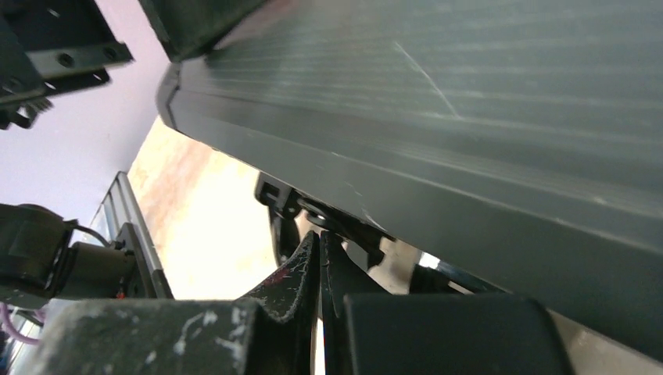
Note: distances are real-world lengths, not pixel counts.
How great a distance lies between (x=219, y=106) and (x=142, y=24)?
0.585 metres

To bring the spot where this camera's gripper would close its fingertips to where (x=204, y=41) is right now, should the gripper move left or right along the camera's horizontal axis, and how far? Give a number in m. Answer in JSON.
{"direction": "left", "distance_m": 0.055}

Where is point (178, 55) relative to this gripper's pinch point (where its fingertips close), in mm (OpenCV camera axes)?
(-71, -86, 15)

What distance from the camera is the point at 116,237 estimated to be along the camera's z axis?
1.580 ft

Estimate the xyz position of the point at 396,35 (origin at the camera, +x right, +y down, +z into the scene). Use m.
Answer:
(0.016, -0.038, 0.083)

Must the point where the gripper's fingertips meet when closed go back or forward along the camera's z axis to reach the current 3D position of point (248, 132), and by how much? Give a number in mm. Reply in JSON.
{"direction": "back", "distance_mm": 29}

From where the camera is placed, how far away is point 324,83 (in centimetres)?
9.7

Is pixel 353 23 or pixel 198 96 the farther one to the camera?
pixel 198 96

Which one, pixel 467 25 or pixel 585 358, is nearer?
pixel 467 25

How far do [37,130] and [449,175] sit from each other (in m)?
0.719

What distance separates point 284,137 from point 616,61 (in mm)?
76

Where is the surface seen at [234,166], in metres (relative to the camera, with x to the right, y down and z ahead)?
(-0.095, -0.023, 0.331)

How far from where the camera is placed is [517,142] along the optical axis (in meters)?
0.053

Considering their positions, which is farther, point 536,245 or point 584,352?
point 584,352

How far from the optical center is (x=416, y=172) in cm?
6.4

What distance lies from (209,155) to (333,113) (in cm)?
32.6

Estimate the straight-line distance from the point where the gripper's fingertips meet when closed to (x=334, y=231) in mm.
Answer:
9

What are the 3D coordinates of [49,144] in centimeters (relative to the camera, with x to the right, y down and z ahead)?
(-48.3, -7.7, 57.1)

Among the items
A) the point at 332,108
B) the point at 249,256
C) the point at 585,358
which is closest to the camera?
the point at 332,108

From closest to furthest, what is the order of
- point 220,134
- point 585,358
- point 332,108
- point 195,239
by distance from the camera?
point 332,108
point 585,358
point 220,134
point 195,239

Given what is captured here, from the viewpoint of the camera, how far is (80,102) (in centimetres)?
57.5

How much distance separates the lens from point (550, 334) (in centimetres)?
3.2

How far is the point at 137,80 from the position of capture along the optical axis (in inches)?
24.06

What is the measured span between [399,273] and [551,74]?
130mm

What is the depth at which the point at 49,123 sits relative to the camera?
56.1 centimetres

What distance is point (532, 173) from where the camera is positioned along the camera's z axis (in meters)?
0.050

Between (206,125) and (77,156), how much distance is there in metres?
0.599
